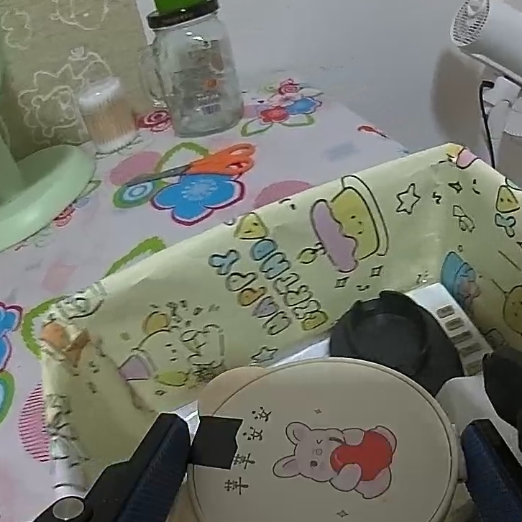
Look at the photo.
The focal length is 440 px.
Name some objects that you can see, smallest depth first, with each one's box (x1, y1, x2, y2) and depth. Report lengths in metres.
black plastic lid: [329, 290, 464, 395]; 0.192 m
orange scissors: [122, 143, 255, 187]; 0.381 m

